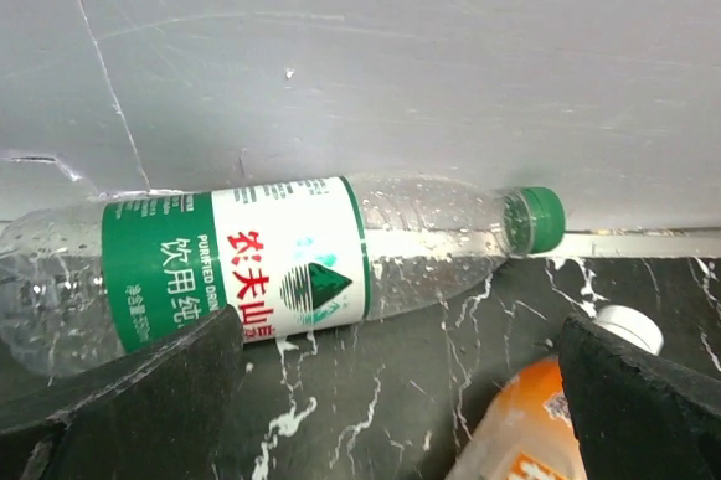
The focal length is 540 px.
Input: Suppose the plastic bottle at (323, 251) is rotated so it points at the white cap at (623, 319). Does it then point left or right in the camera's view?
Output: Right
Input: Which side edge of the image is the plastic bottle at (323, 251) not nearer to than the white cap at (623, 319), left or right?
Output: Right
